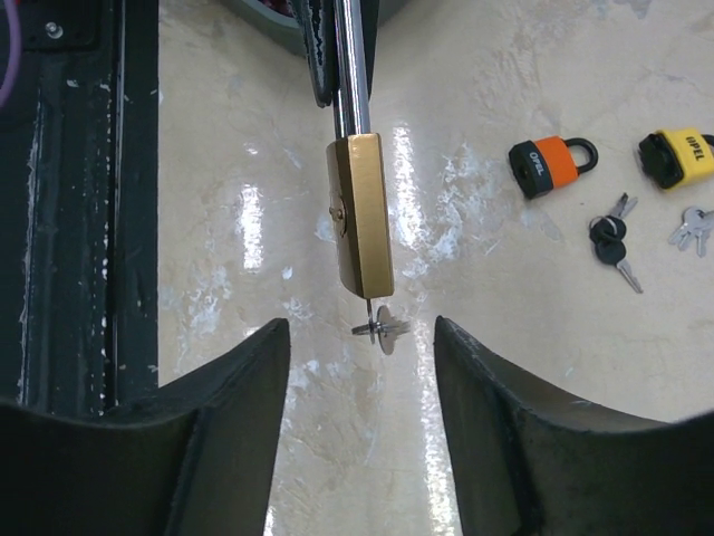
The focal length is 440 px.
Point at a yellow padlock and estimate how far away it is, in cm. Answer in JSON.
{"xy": [677, 156], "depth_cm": 34.6}
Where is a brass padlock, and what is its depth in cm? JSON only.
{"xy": [355, 164], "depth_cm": 11.8}
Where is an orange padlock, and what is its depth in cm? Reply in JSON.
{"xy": [543, 166], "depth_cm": 35.1}
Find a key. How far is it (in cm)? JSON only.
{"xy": [610, 254], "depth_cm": 35.1}
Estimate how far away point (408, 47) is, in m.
0.40
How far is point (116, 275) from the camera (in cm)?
36.3
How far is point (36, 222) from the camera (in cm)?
36.5
